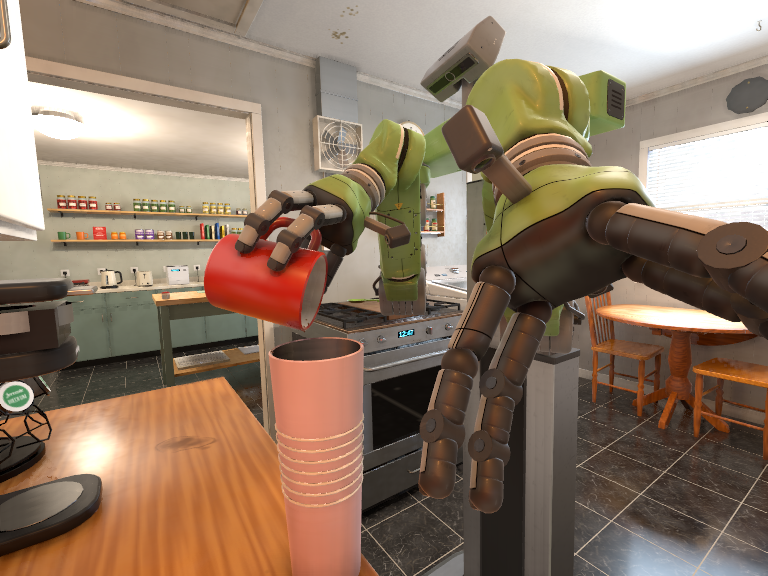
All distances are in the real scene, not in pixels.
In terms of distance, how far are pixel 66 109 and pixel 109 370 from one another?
272.4 cm

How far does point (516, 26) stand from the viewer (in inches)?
77.53

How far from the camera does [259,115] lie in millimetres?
2089

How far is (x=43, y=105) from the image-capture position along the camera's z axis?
280.7 centimetres

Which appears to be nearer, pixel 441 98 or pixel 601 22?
pixel 441 98

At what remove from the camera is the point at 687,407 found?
2.755 metres

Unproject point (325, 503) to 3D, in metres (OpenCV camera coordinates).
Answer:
(-0.055, 0.203, 0.343)

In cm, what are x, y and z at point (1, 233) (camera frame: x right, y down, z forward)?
(-60.2, -8.6, 57.5)

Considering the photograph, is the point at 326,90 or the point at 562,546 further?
the point at 326,90

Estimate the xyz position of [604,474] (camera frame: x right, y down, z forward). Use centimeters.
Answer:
(121.1, 102.5, 200.6)

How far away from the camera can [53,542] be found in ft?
1.435

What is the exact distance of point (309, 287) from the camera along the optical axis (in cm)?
39.9

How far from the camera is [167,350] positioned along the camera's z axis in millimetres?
3103

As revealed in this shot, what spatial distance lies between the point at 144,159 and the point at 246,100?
3196 millimetres

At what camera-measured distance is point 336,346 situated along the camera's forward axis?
0.411m

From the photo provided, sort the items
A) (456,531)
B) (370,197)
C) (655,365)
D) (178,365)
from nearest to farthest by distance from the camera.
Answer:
1. (370,197)
2. (456,531)
3. (655,365)
4. (178,365)

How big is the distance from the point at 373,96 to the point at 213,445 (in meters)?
2.473

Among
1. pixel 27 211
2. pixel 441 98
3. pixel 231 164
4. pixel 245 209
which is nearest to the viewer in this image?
pixel 27 211

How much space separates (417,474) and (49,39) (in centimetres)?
261.8

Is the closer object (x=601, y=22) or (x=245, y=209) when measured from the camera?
(x=601, y=22)

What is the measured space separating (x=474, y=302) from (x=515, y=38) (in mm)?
2471

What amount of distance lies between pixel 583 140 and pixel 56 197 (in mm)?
5965

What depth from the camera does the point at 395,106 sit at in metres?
2.630
